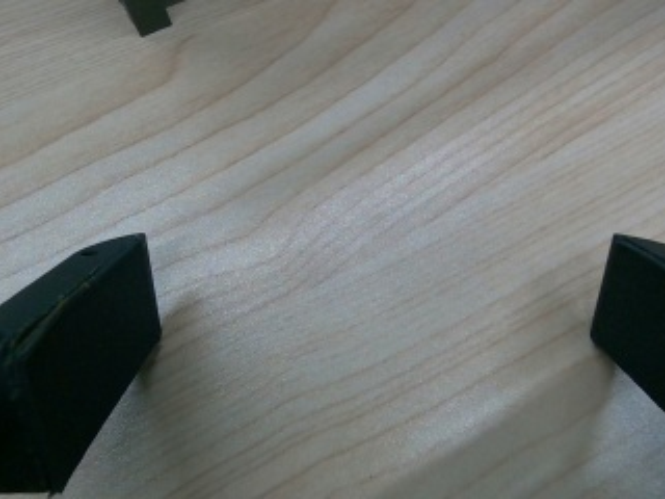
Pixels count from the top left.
The camera depth at the spot at pixel (273,242) is fourteen centimetres.
The spot at pixel (73,63) sits eighteen centimetres from the camera.
The estimated depth of the spot at pixel (19,146) from the camera is sixteen centimetres.
The real-world distance between the spot at pixel (535,109) and the spot at pixel (73,63) is approximately eighteen centimetres.
The spot at pixel (21,450) is at a depth of six centimetres.
From where the picture was taken, the spot at pixel (620,344) is about nine centimetres away.
